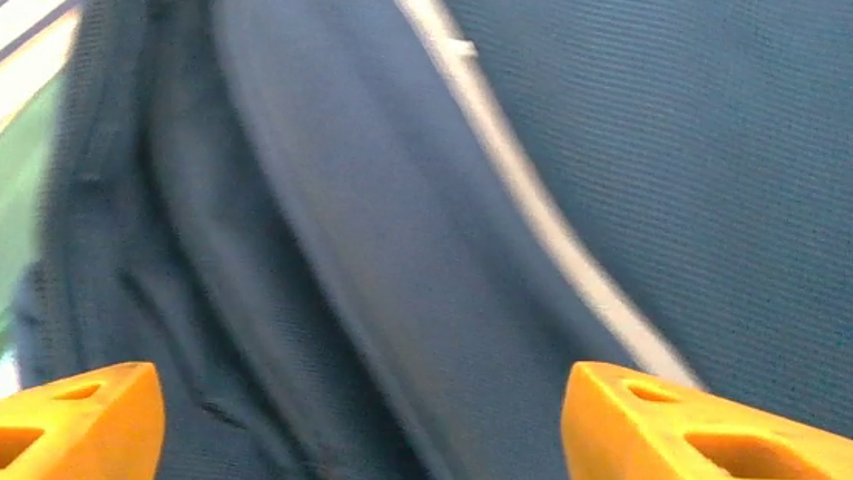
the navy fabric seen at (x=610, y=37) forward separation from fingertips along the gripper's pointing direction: 8.7 cm.
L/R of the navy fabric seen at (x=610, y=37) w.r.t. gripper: Right.
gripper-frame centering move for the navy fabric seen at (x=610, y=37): Right by 6.3 cm; up by 3.3 cm.
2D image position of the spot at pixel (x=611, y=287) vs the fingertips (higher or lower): Higher.
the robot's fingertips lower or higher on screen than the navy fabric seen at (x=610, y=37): Lower.
